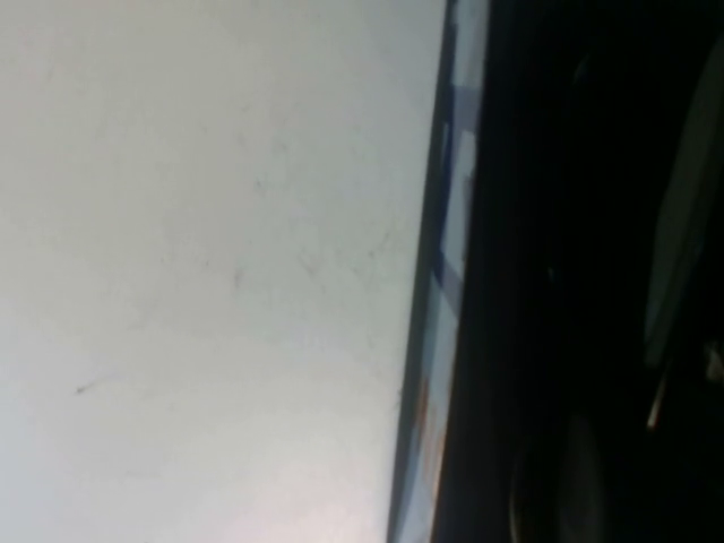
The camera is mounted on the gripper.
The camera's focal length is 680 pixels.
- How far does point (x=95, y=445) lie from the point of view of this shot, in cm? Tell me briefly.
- From the lens, point (x=95, y=445) is about 16.1 centimeters away.
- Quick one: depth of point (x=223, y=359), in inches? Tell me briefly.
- Along the camera's viewing axis, point (x=223, y=359) is 6.1 inches out.
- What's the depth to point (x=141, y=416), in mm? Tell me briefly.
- The z-distance from the camera to point (x=141, y=416) is 160 millimeters.
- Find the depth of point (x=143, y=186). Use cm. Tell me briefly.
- Point (x=143, y=186) has a depth from the camera of 14.4 centimeters.
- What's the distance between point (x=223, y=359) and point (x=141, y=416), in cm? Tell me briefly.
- Taking depth into account, point (x=223, y=359) and point (x=141, y=416) are 2.4 centimeters apart.
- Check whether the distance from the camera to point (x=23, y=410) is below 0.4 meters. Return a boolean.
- True
